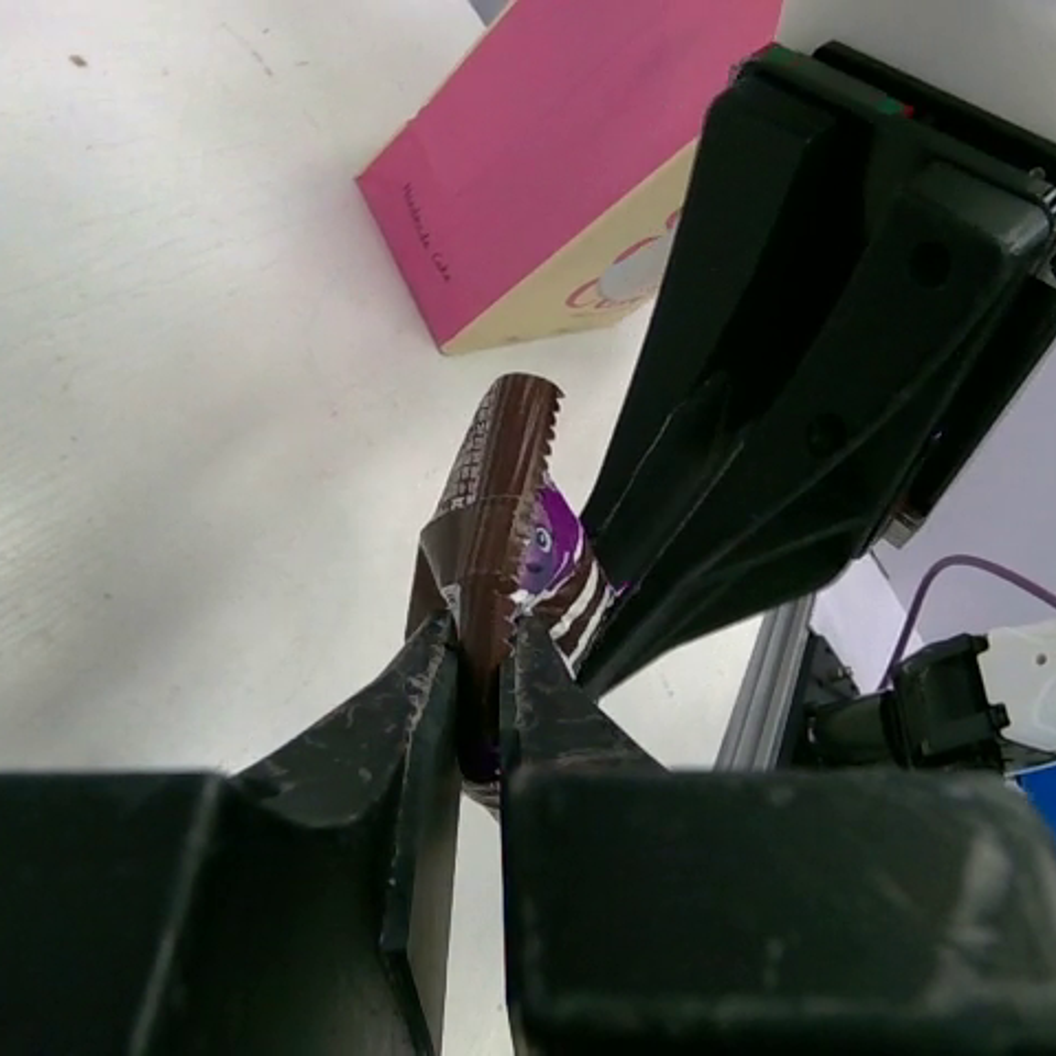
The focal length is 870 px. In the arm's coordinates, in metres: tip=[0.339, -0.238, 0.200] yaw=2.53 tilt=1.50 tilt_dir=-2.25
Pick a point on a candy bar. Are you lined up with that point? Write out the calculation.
Candy bar: at (518, 518)
Spot straight below the gripper: (76, 831)
Offset right in the picture ≈ -0.012 m (measured parallel to the ground, though from here the point appears right of the landing spot)
Offset up in the picture ≈ 0.009 m
Picture right, in the arm's axes = (cos(yaw), sin(yaw)) = (cos(2.53), sin(2.53)) = (-0.819, 0.574)
Picture up, in the arm's axes = (-sin(yaw), cos(yaw)) = (-0.574, -0.819)
Move = offset right * picture right + offset up * picture up = -0.012 * (-0.819, 0.574) + 0.009 * (-0.574, -0.819) = (0.005, -0.014) m
Goal = tip + move = (0.339, -0.238) + (0.005, -0.014) = (0.344, -0.252) m
Length of the move = sqrt(0.005^2 + (-0.014)^2) = 0.015 m
Lined up (within 0.02 m)? 0.015 < 0.02, so yes
